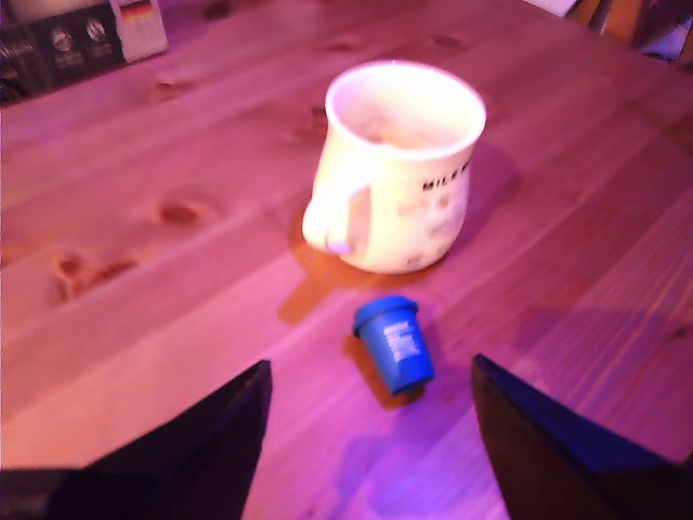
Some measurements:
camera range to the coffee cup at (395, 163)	0.23 m.
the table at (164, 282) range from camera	0.28 m.
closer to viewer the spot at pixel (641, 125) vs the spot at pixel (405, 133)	The spot at pixel (405, 133).
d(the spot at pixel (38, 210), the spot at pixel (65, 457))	0.16 m.
